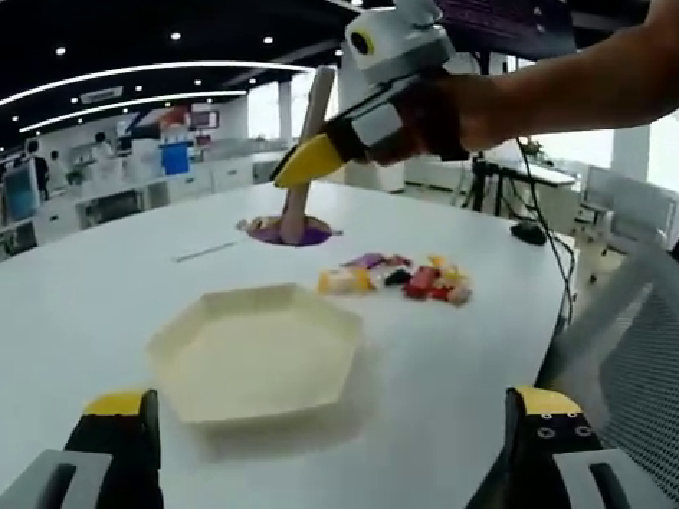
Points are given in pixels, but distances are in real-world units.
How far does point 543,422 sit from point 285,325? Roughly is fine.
12 inches
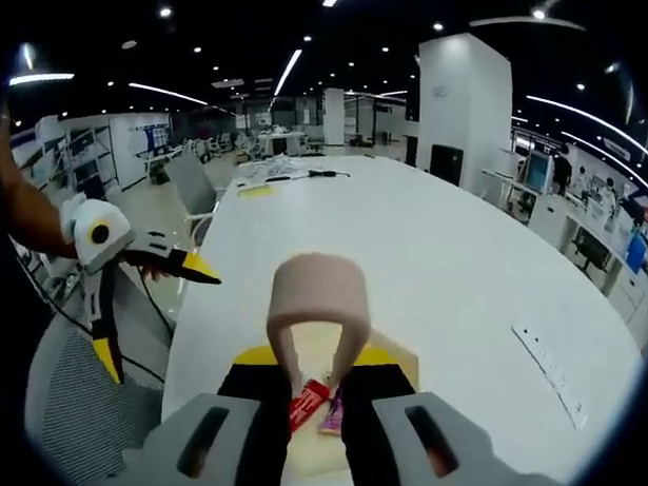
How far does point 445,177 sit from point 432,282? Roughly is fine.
98 inches
